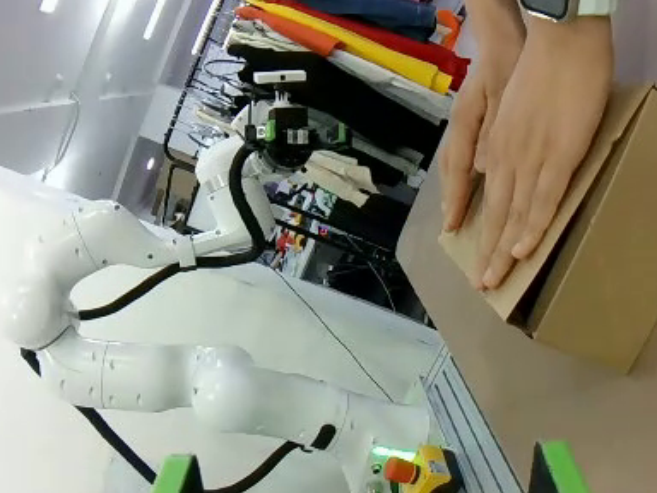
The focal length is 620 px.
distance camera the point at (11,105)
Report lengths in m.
~3.10 m
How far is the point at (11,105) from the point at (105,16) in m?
~1.20 m
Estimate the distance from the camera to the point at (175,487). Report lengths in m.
~0.11 m
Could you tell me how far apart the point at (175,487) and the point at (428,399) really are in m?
~0.99 m
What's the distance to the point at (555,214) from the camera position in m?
~0.39 m
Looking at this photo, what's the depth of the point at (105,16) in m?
~3.96 m
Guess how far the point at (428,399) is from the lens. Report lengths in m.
~1.06 m
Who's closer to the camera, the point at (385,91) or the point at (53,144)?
the point at (385,91)
